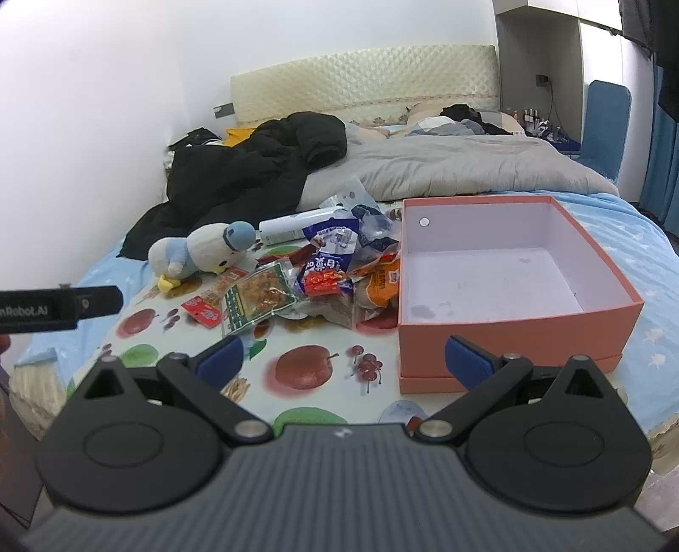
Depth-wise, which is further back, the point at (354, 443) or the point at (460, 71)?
Probably the point at (460, 71).
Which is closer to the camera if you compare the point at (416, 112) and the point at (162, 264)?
It looks like the point at (162, 264) is nearer.
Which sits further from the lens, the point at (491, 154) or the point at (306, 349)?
The point at (491, 154) is deeper.
